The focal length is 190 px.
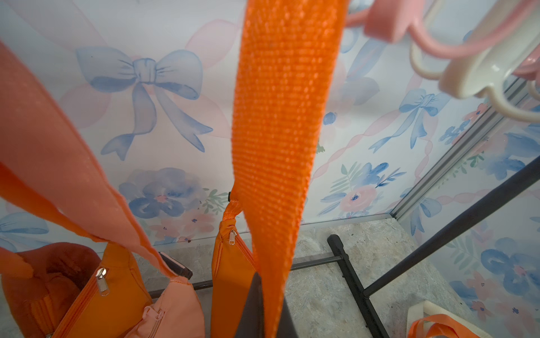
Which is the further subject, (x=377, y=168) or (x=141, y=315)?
(x=377, y=168)

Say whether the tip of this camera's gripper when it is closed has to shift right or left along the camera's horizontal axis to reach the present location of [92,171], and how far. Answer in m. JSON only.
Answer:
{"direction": "left", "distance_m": 0.087}

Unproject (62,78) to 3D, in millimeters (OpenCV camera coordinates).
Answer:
(-244, -106, 226)

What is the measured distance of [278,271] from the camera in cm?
6.8

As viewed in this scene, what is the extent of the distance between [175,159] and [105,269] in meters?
0.17

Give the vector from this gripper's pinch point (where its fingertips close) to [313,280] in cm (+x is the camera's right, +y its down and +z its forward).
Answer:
(11.9, 20.6, 38.3)

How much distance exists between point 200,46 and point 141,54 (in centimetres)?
7.2

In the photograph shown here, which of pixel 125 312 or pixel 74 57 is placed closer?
pixel 74 57

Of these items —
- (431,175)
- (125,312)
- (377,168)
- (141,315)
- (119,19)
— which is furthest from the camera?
(431,175)

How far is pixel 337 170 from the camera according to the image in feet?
1.64

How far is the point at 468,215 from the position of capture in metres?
0.28

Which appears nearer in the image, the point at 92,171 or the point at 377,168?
the point at 92,171

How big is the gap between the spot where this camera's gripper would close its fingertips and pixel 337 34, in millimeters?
97

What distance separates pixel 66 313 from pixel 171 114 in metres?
0.27

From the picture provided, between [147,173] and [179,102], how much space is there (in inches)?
5.67

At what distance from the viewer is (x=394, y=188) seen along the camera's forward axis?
2.113ft

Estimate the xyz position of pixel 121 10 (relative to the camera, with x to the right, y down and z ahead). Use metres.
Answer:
(-0.158, -0.165, 0.207)

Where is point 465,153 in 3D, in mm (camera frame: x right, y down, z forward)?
(583, -53, 551)

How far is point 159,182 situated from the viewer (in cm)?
36.0

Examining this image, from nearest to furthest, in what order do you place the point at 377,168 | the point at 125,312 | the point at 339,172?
the point at 125,312
the point at 339,172
the point at 377,168

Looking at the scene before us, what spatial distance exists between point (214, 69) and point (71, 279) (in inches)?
12.71

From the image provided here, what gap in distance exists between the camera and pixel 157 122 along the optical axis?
29.2cm

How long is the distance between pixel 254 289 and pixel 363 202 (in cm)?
65.8

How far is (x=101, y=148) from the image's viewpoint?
0.29 metres

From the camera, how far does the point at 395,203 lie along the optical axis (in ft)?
2.34

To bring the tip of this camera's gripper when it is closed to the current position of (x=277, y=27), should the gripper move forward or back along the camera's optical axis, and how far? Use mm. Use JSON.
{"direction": "back", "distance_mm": 42}

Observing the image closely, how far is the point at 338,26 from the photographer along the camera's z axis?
0.05m
